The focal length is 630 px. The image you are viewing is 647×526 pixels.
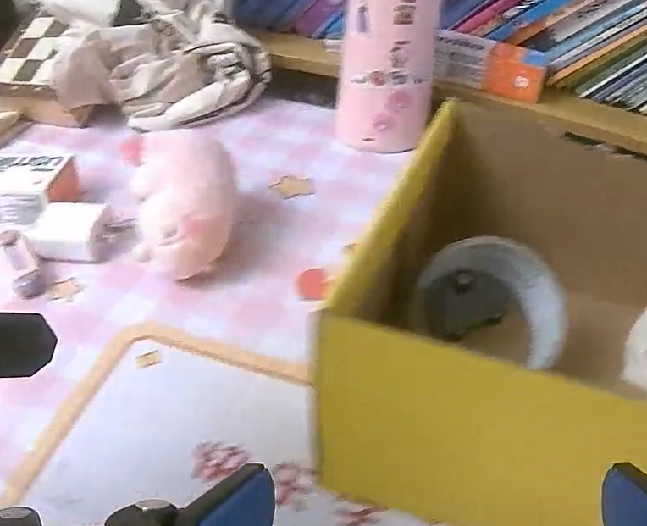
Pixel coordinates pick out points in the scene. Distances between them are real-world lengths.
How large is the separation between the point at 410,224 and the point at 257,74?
36.2cm

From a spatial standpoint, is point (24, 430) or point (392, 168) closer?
point (24, 430)

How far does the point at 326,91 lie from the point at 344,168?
166mm

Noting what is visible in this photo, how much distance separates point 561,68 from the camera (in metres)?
0.602

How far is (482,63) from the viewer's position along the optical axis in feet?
1.933

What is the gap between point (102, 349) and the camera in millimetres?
372

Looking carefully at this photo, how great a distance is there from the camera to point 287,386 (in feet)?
1.157

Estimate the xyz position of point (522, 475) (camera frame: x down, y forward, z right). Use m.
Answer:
(0.087, 0.238, 0.080)

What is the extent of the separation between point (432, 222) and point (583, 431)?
208 mm

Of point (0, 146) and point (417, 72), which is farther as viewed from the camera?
point (0, 146)

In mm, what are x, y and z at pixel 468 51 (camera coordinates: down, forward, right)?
(-212, 591, 137)

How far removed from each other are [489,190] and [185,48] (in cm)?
37.2

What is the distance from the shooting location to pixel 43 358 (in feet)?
0.545

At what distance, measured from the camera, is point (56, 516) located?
0.922ft

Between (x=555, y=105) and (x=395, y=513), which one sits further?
(x=555, y=105)

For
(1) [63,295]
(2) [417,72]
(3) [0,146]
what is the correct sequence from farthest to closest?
1. (3) [0,146]
2. (2) [417,72]
3. (1) [63,295]

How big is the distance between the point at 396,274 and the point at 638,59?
429mm

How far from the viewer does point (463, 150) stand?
0.397 m

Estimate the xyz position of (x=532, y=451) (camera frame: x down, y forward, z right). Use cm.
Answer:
(7.3, 22.8, 8.0)

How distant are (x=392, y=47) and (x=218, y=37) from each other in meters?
0.196

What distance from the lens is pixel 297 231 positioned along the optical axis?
1.537ft

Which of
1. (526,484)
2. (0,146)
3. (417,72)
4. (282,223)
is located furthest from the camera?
(0,146)

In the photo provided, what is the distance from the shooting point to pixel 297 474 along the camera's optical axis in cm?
30.6
